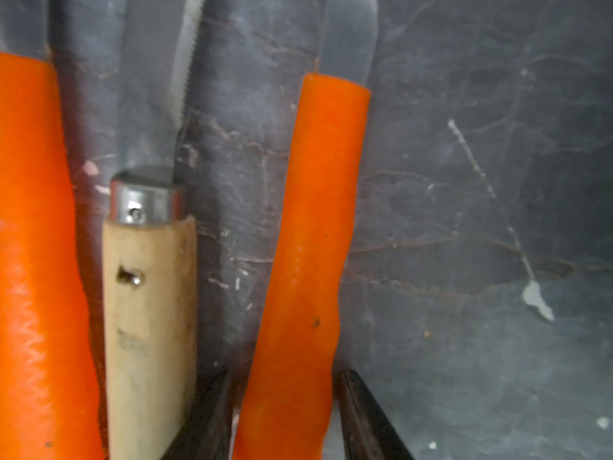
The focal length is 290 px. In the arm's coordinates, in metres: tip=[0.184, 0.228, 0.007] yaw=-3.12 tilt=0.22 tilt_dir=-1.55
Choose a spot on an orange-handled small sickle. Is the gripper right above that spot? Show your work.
Orange-handled small sickle: pixel (288, 398)
Spot straight below the gripper: (290, 387)
Error right in the image: about -0.001 m
Error up in the image: about 0.011 m (as if seen from straight overhead; perspective puts the point's pixel below the landing spot)
Image right, in the arm's axes = (cos(yaw), sin(yaw)) = (cos(-3.12), sin(-3.12)) = (-1.000, -0.022)
Image up, in the arm's axes = (-sin(yaw), cos(yaw)) = (0.022, -1.000)
Move = error right * image right + error up * image up = -0.001 * (-1.000, -0.022) + 0.011 * (0.022, -1.000) = (0.001, -0.011) m
New position = tip + move = (0.184, 0.228) + (0.001, -0.011) = (0.185, 0.217) m
Length of the move = sqrt(0.001^2 + (-0.011)^2) = 0.011 m
Lined up (within 0.02 m)? 0.011 < 0.02, so yes
